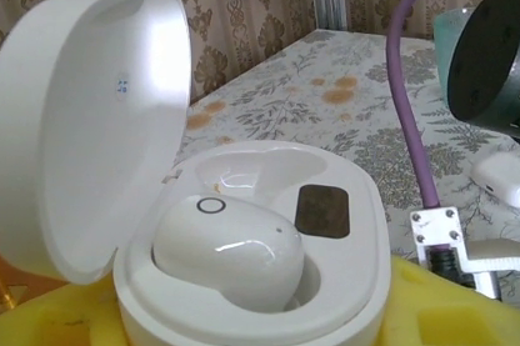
- Which would take more copies to span the length of a table: the earbud at x=225, y=244 or the white case at x=509, y=177?
- The earbud.
- Which side edge of the image is the charging case at x=109, y=111 close to, right or left?
- Left.
- If you were moving the white case at x=509, y=177 instead, would you move it left or right, as the camera sees it, to put it dead centre?
- Left.
- Suppose you trimmed away the left half of the picture. Would most of the white case at x=509, y=177 remain?
- Yes.
